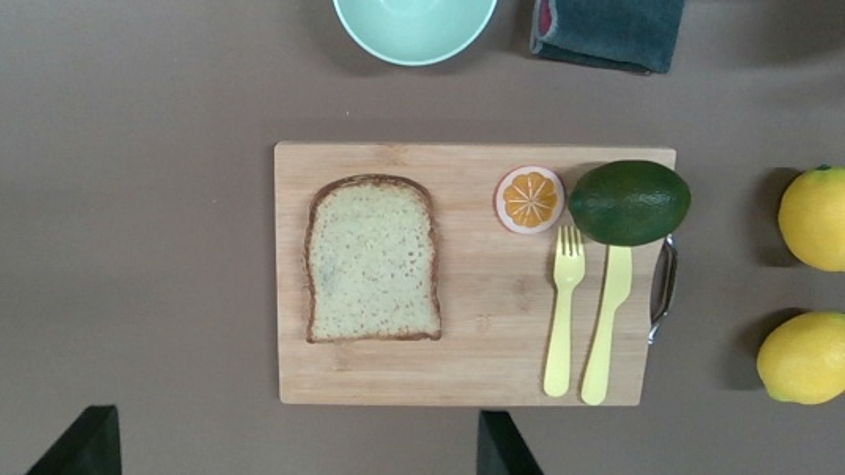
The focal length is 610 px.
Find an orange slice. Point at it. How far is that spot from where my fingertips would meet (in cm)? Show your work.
Where the fingertips would meet: pixel (304, 425), depth ≈ 16.4 cm
Orange slice: pixel (532, 191), depth ≈ 50.2 cm
Ahead = object depth - fingertip depth = 50.2 - 16.4 = 33.8 cm
Right of the fingertips ≈ 16.5 cm
Down from the fingertips ≈ -6.9 cm
Total distance = √(ahead² + right² + down²) = √(33.8² + 16.5² + (-6.9)²) = 38.2 cm
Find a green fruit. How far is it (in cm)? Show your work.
Position in the image: (629, 204)
Edge pixels: (629, 160), (629, 245)
Apparent size = 245 - 160 = 85 px
True size ≈ 6.4 cm
Distance from the camera = focal length × true size / apparent size = 610 × 6.4 / 85 = 45.9 cm
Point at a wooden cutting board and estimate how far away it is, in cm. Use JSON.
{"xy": [495, 286], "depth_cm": 52.8}
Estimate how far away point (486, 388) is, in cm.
55.3
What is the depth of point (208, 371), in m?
0.56
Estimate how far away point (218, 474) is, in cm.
58.8
